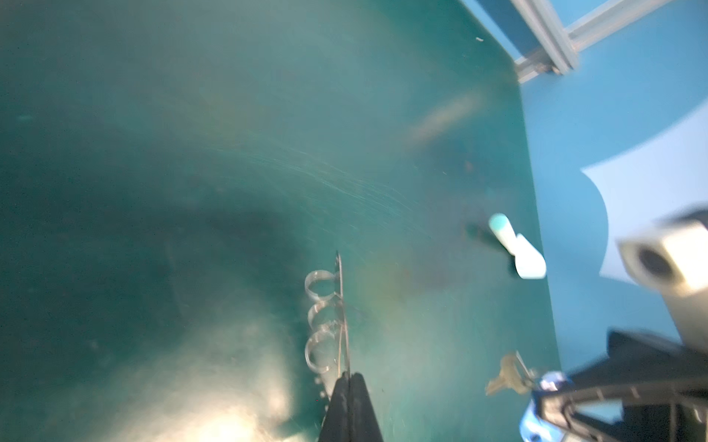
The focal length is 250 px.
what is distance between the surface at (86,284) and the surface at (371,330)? about 19.2 cm
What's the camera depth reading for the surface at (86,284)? about 11.7 cm
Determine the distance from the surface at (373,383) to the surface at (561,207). about 58.7 cm
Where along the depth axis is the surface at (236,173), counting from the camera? about 17.3 cm
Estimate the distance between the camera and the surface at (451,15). about 43.3 cm
